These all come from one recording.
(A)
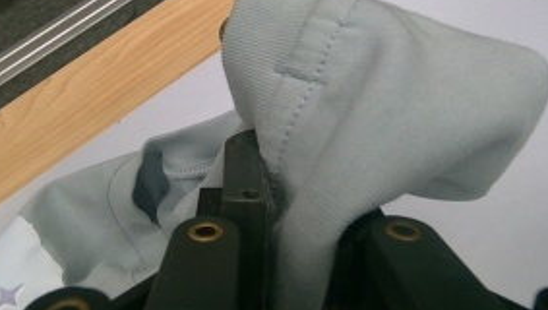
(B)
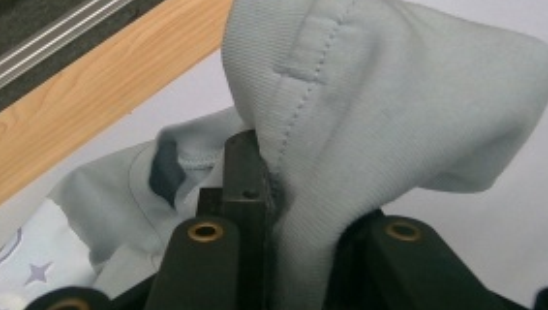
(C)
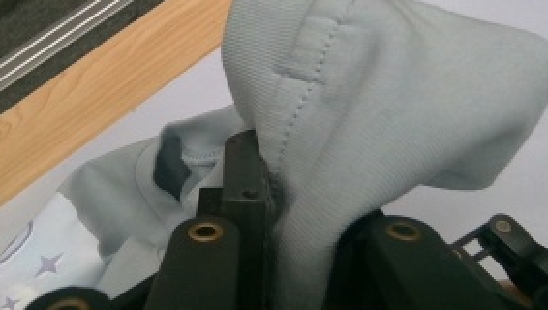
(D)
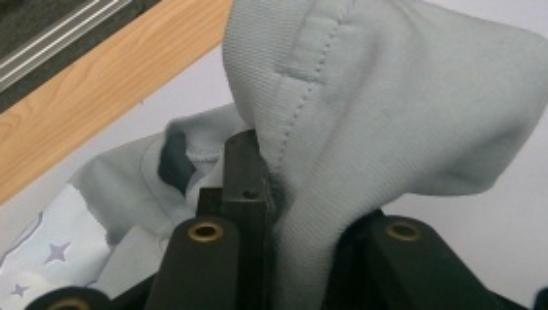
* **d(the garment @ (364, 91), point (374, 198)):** 2.1 cm
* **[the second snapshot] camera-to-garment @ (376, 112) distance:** 8.3 cm
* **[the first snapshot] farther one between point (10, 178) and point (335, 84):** Point (10, 178)
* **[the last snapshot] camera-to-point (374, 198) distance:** 8.2 cm
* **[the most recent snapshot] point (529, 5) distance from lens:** 39.2 cm
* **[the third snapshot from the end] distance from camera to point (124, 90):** 38.8 cm
